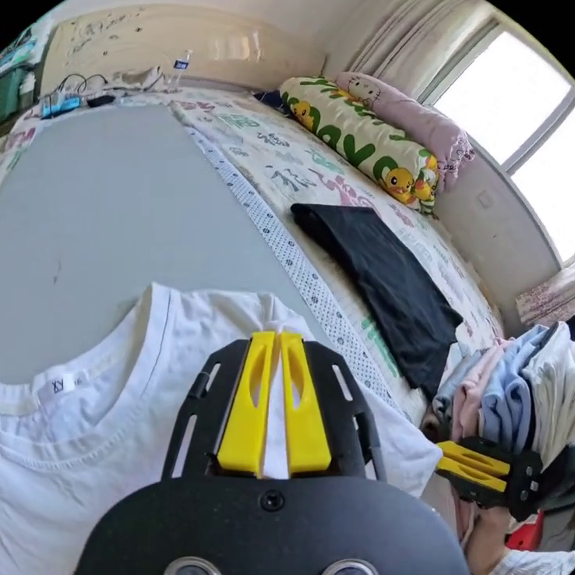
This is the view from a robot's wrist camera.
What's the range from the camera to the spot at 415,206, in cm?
118.3 cm
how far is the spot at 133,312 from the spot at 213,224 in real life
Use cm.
19.5 cm
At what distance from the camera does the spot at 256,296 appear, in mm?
286 mm
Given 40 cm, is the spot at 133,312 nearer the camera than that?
Yes
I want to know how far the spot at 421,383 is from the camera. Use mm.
351 mm
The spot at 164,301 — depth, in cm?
21.9 cm
